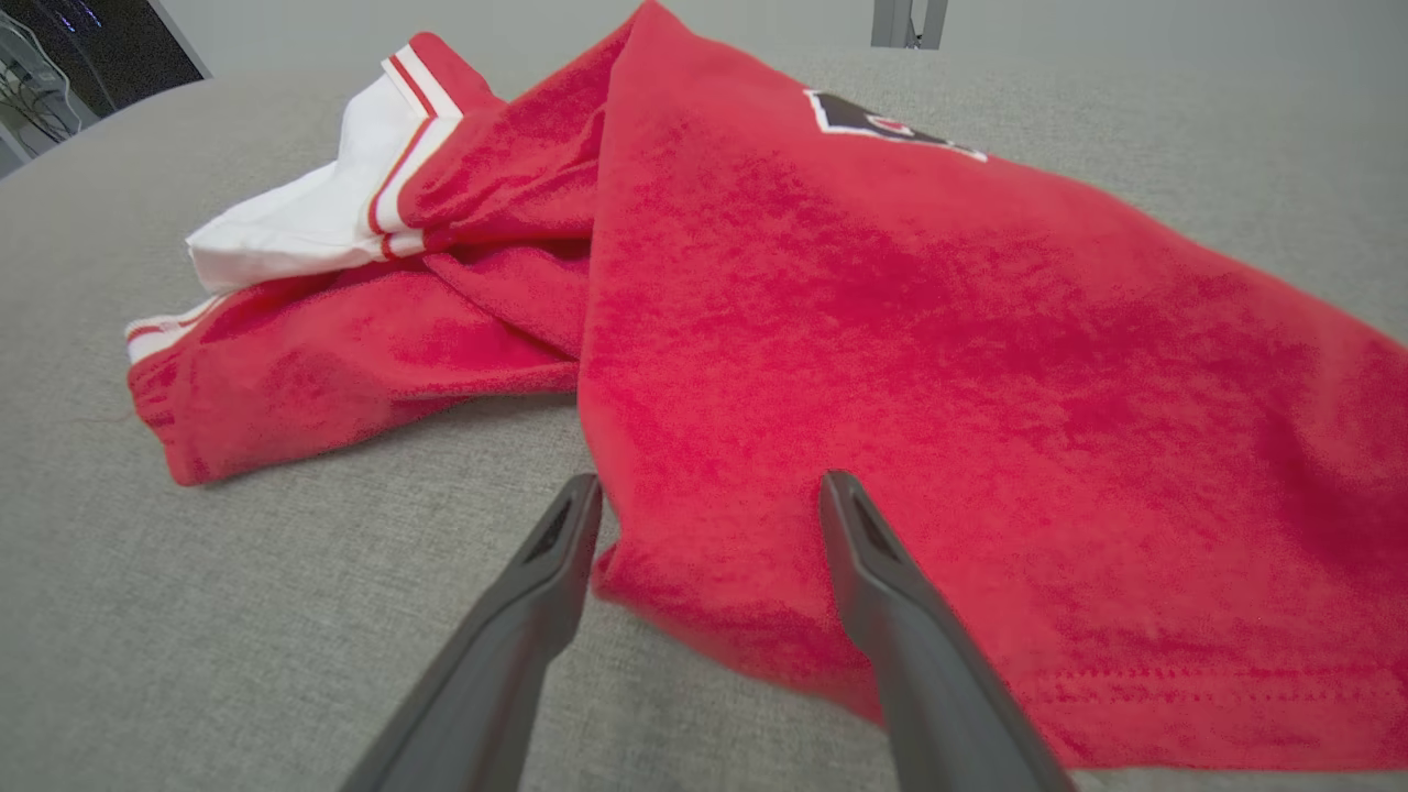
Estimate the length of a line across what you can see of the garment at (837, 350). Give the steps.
Actual size ~ 13.0 cm
Edges: (729, 667), (913, 130)
Size in pixels = sqrt((913 - 729)**2 + (667 - 130)**2) = 568 px
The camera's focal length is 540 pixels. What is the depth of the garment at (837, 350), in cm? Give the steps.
Depth = focal length * actual size / size in pixels = 540 * 13.0 / 568 = 12.4 cm
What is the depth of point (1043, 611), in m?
0.100
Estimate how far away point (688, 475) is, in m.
0.115
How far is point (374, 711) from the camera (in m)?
0.118
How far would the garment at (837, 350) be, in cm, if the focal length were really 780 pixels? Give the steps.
Depth = focal length * actual size / size in pixels = 780 * 13.0 / 568 = 17.9 cm
